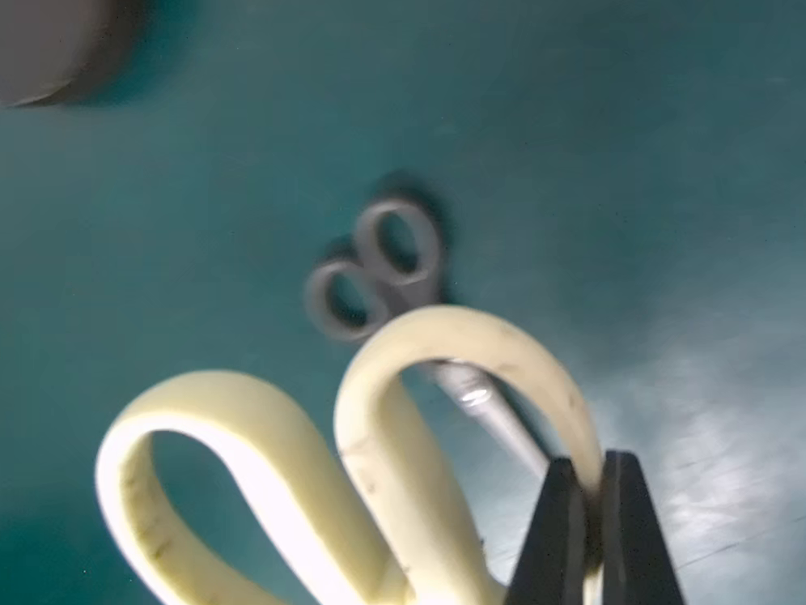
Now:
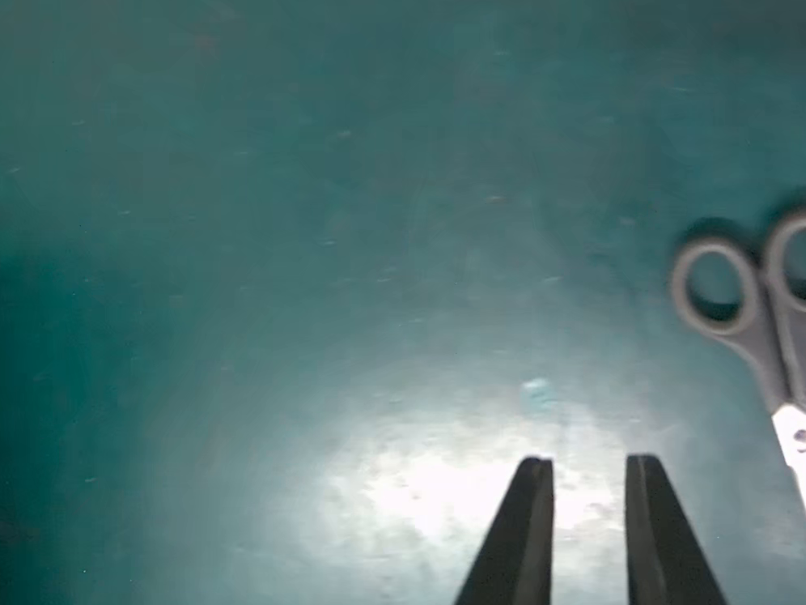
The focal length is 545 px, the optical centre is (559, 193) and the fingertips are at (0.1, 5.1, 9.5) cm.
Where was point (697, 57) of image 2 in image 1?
[259, 125]
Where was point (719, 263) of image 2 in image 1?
[341, 279]
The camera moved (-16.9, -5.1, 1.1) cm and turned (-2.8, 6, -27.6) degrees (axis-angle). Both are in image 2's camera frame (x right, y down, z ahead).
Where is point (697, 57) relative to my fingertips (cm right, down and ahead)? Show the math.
In image 1: (259, 125)
Lens distortion: small
With the camera's turn undone = (259, 125) rotated by (2.8, -6, 27.6) degrees = (256, -62)
Shift in x = 256 − 697 = -441 px
Pixels from centre = 256 − 559 = -303 px
Depth = (focal length × move right − pixels from centre × move ahead) ÷ shift = (545 × (-16.9) − (-303) × 1.1) ÷ (-441) = (-9210.5 − (-333.3)) ÷ (-441) = -8877.2 ÷ (-441) = 20.1 cm
Right of the camera ≈ 5.1 cm
Down from the camera ≈ -4.7 cm
Offset = (right, down, depth) − fingertips = (5.1, -4.7, 20.1) − (0.1, 5.1, 9.5) = (5.0, -9.8, 10.6) cm
Between the fingers? no
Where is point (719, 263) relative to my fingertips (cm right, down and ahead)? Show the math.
In image 1: (341, 279)
Lens distortion: small
With the camera's turn undone = (341, 279) rotated by (2.8, -6, 27.6) degrees = (264, 127)
Shift in x = 264 − 719 = -455 px
Pixels from centre = 264 − 559 = -295 px
Depth = (focal length × move right − pixels from centre × move ahead) ÷ shift = (545 × (-16.9) − (-295) × 1.1) ÷ (-455) = (-9210.5 − (-324.5)) ÷ (-455) = -8886 ÷ (-455) = 19.5 cm
Right of the camera ≈ 5.7 cm
Down from the camera ≈ 2.3 cm
Offset = (right, down, depth) − fingertips = (5.7, 2.3, 19.5) − (0.1, 5.1, 9.5) = (5.6, -2.8, 10.0) cm
Between the fingers? no
